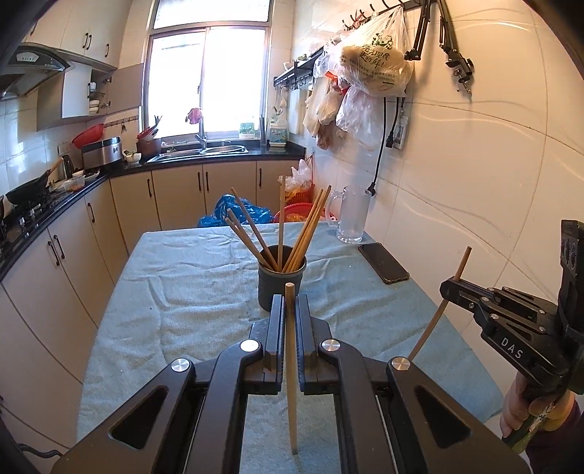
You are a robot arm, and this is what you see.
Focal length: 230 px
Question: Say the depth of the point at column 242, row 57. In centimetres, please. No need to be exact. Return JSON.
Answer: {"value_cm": 149}

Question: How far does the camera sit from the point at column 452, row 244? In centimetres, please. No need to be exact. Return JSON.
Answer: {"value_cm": 50}

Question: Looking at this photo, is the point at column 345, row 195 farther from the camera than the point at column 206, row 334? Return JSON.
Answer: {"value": true}

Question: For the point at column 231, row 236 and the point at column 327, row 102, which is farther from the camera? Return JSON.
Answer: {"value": "point at column 327, row 102"}

